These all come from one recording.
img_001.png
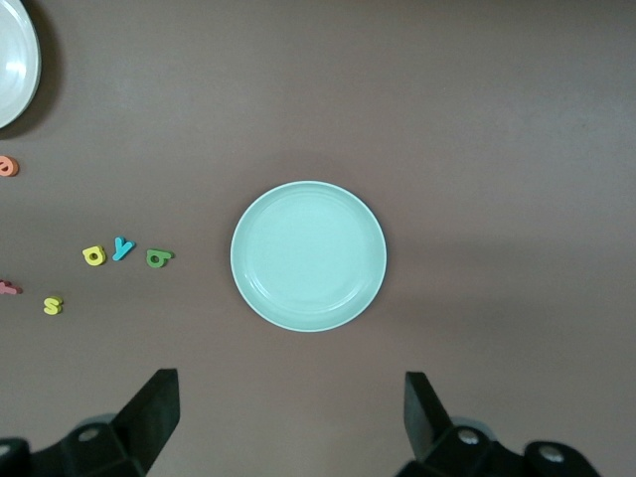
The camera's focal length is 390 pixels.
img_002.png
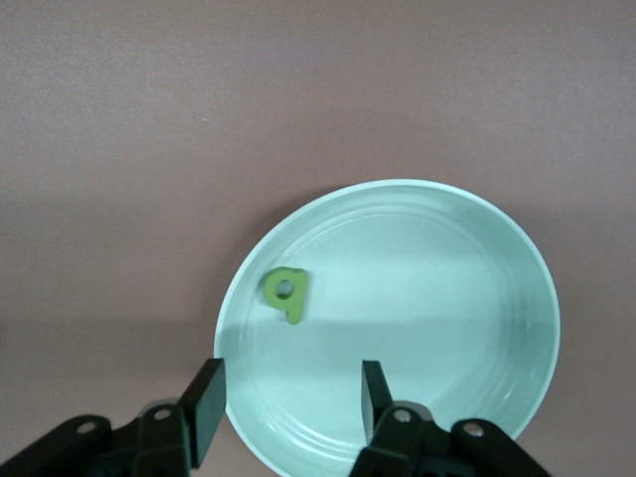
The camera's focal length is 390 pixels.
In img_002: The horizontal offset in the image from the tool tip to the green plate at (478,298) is 4.3 inches right.
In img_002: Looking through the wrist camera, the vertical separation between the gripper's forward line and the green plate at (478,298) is 0.6 inches up.
